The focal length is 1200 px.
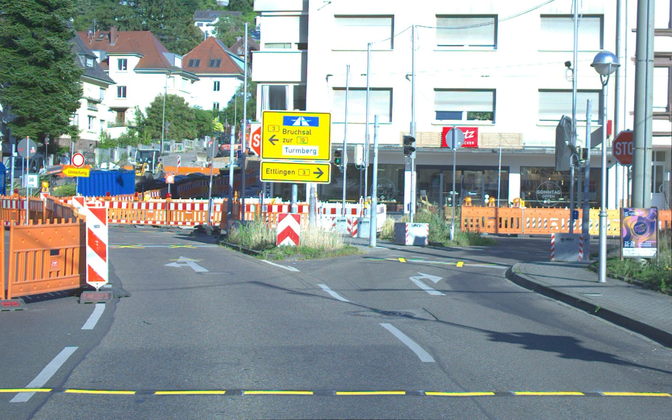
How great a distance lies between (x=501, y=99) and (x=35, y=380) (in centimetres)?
4046

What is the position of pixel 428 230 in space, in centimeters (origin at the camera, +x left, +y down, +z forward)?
(-260, 68, 3275)

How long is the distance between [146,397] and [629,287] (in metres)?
11.3

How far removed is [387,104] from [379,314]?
34865 millimetres

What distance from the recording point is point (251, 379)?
380 inches

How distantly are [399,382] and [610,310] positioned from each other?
638cm

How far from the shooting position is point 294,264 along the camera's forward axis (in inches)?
973

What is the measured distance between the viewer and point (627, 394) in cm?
927

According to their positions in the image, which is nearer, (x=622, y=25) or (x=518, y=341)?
(x=518, y=341)

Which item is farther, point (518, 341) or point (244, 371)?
point (518, 341)

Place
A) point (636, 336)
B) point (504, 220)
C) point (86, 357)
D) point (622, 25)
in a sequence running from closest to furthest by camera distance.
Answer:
point (86, 357)
point (636, 336)
point (504, 220)
point (622, 25)

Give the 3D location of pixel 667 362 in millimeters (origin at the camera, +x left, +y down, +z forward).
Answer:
(-3116, 1454, 11183)

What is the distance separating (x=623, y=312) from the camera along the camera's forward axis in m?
14.9

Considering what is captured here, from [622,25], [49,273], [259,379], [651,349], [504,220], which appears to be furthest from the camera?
[622,25]

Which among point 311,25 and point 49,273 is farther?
point 311,25

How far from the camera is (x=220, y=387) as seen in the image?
935cm

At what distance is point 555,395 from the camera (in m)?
9.18

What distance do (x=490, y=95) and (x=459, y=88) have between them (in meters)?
1.31

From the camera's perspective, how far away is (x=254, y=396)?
29.3 feet

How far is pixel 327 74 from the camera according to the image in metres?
49.8

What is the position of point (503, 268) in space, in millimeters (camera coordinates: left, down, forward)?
(-3504, 1287, 24827)

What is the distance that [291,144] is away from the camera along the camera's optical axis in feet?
95.6

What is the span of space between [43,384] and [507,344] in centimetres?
483
